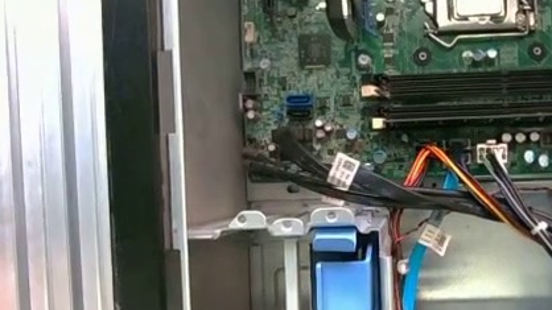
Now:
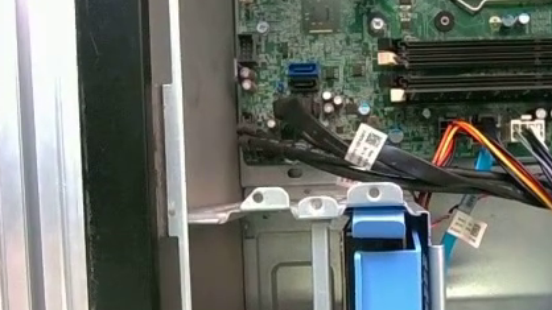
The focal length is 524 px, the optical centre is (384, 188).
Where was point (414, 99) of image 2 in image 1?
[393, 126]
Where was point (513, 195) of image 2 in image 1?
[472, 211]
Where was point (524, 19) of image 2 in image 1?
[493, 53]
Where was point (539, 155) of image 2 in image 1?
[498, 176]
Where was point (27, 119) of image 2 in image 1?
[68, 143]
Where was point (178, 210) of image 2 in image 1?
[180, 229]
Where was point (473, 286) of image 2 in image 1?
[452, 289]
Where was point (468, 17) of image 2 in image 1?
[443, 52]
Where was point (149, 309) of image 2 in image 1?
[158, 304]
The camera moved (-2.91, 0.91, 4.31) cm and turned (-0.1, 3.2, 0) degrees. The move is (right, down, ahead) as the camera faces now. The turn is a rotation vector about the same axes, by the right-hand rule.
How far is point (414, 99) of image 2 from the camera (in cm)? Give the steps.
Same point in image 1: (393, 126)
Lens distortion: small
Without the rotation = (393, 126) rotated by (0.1, -3.2, 0) degrees = (364, 125)
Disparity in x = 364 − 414 = -50 px
Pixels from centre = 364 − 384 = -20 px
Depth = (focal length × move right − pixels from centre × move ahead) / disparity = (524 × (-2.91) − (-20) × 4.31) / (-50) = (-1524.84 − (-86.2)) / (-50) = -1438.64 / (-50) = 28.8 cm
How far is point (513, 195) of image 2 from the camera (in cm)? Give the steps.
Same point in image 1: (472, 211)
Lens distortion: small
Without the rotation = (472, 211) rotated by (0.1, -3.2, 0) degrees = (442, 210)
Disparity in x = 442 − 513 = -71 px
Pixels from centre = 442 − 384 = 58 px
Depth = (focal length × move right − pixels from centre × move ahead) / disparity = (524 × (-2.91) − 58 × 4.31) / (-71) = (-1524.84 − 249.98) / (-71) = -1774.82 / (-71) = 25.0 cm
